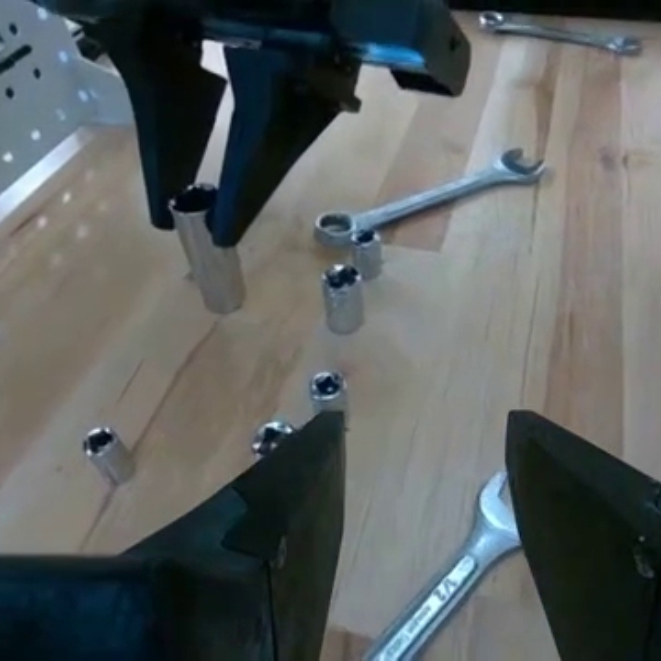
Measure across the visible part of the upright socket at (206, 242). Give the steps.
Actual size ≈ 5.8 cm
Edges: (188, 188), (230, 310)
Apparent size = √((230 - 188)² + (310 - 188)²) = 129 px
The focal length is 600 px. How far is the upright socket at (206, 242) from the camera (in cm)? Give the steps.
Depth = focal length · actual size / apparent size = 600 · 5.8 / 129 = 27.0 cm
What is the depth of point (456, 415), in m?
0.230
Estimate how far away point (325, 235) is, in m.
0.298
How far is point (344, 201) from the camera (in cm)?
32.8
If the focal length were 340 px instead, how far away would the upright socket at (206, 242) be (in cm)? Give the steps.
Depth = focal length · actual size / apparent size = 340 · 5.8 / 129 = 15.3 cm
